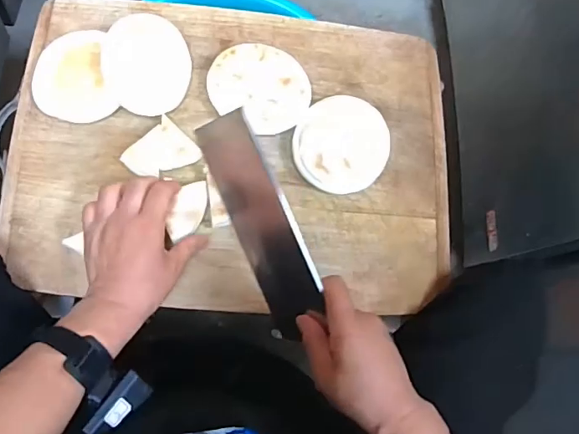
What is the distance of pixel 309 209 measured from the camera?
545 millimetres

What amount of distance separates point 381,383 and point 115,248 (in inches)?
9.45

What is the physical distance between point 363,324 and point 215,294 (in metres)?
0.178

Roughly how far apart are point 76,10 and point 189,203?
0.867 ft

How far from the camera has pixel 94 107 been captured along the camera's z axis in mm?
486

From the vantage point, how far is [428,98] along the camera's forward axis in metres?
0.610

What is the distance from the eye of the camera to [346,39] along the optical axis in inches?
23.21

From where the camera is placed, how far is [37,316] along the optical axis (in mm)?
451

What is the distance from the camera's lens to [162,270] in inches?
16.98

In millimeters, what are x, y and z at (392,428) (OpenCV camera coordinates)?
(77, 156, 351)

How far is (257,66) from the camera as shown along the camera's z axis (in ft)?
1.739

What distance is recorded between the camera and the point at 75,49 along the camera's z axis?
0.470 metres

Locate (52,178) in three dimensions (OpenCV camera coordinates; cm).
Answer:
(-23.9, -3.5, 48.4)

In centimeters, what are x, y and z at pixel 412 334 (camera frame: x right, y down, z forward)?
(11.9, 11.5, 48.1)

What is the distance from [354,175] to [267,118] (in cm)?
11.0

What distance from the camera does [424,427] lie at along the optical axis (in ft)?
1.143
